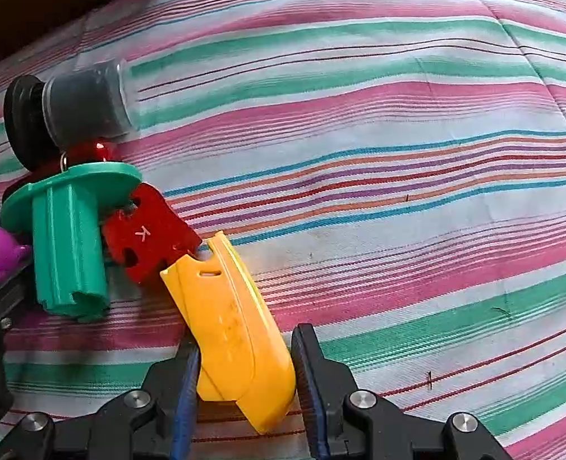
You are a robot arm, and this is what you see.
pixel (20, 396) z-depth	0.116m.
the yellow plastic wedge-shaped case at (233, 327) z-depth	0.104m.
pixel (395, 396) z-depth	0.112m.
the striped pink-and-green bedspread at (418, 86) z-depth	0.167m.
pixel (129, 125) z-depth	0.157m.
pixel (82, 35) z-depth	0.221m.
